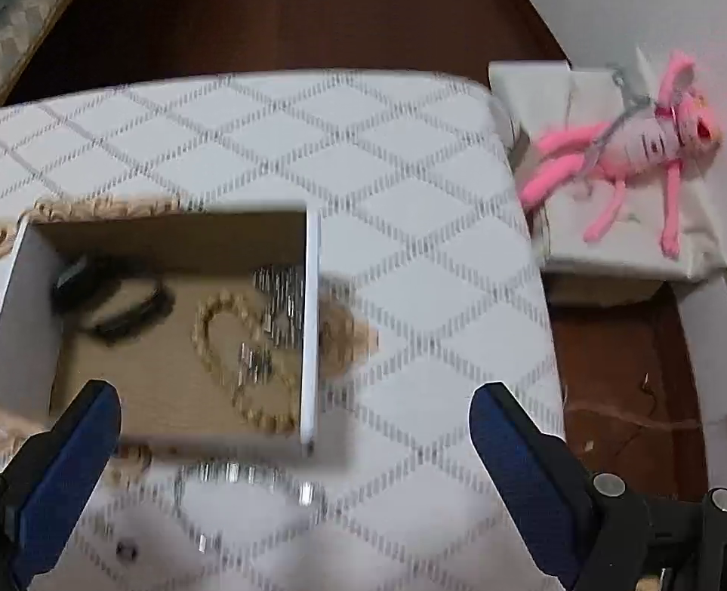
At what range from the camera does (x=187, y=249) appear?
0.264 m

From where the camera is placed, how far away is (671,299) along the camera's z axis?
726 millimetres

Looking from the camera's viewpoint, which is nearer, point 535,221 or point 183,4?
point 535,221

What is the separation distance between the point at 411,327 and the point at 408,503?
0.352 feet

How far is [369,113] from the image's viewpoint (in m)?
0.364

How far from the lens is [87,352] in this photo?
0.264 m

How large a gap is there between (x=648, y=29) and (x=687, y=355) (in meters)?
0.593

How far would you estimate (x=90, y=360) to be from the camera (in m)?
0.262

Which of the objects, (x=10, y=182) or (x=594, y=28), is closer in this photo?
(x=10, y=182)

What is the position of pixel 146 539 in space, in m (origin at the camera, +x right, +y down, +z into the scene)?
(-0.119, 0.146, 0.223)

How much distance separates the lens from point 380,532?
0.238 metres

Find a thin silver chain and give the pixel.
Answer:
(244, 478)

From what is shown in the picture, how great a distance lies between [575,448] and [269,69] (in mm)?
1045

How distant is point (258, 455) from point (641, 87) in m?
0.824

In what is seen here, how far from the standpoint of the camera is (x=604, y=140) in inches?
25.53

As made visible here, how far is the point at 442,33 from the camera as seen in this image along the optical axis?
1131 millimetres

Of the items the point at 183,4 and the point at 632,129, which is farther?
the point at 183,4

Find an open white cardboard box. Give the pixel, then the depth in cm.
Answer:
(13, 327), 21.1 cm

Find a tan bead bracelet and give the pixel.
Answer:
(244, 357)

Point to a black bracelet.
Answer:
(115, 300)

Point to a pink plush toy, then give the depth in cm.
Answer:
[629, 146], 62.8 cm

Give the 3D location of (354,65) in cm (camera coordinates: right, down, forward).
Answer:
(-0.9, -56.0, 104.4)
